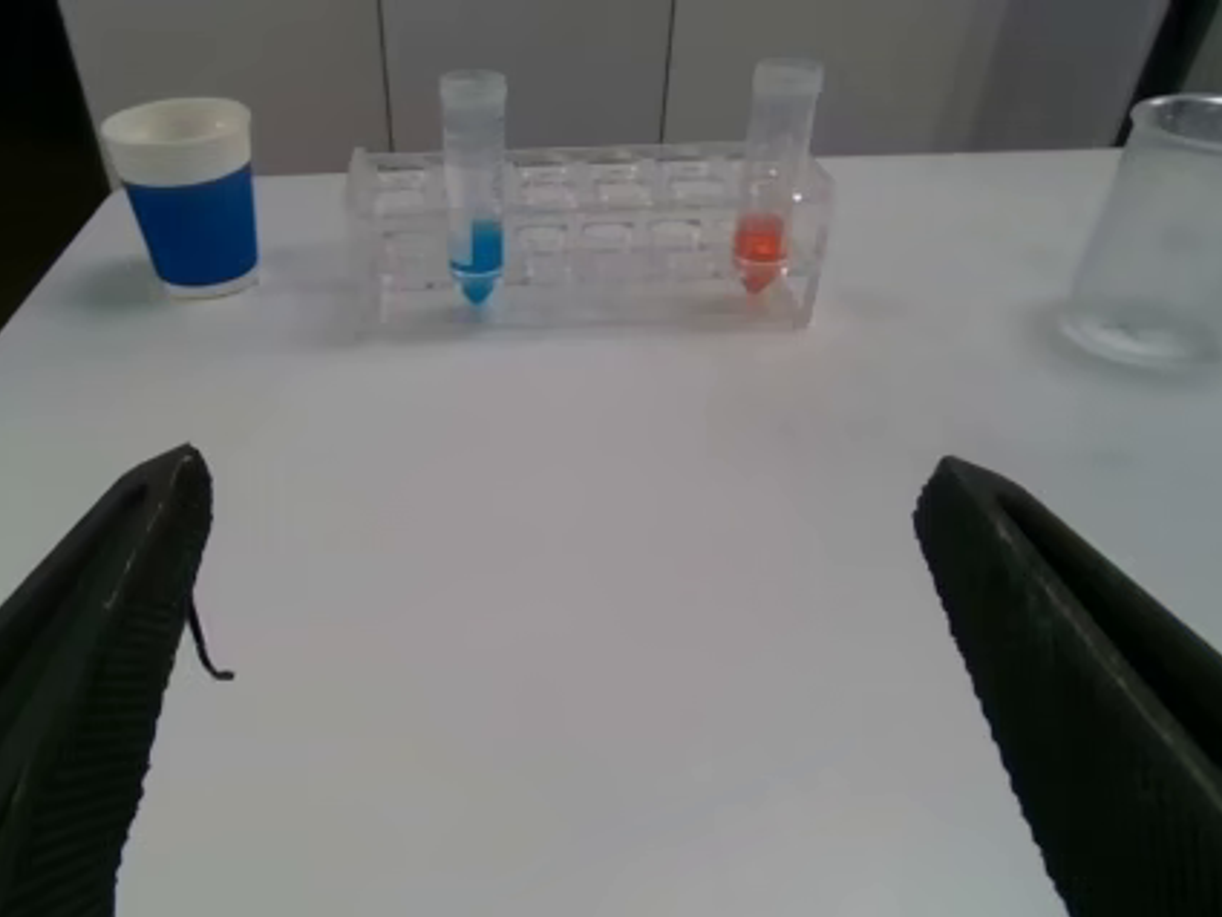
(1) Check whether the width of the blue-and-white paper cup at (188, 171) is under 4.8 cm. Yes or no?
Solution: no
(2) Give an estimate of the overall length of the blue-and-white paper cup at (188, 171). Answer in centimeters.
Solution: 10.7
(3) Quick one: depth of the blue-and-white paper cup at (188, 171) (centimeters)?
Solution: 47.6
